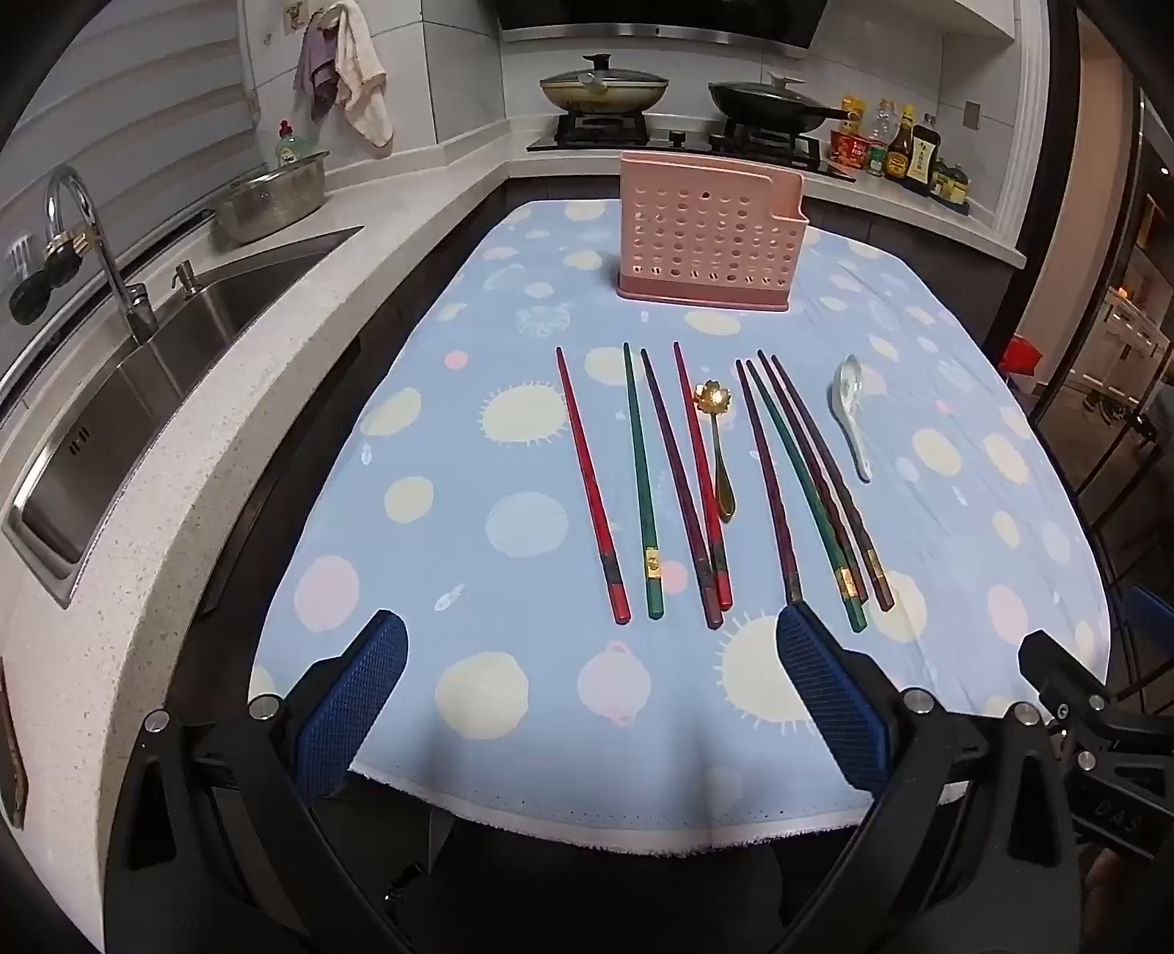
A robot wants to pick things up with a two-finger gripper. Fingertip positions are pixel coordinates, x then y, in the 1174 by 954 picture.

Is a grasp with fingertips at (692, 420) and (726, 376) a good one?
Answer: Yes

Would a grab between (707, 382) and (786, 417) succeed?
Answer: No

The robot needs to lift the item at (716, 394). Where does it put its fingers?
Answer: [[674, 378], [752, 418]]

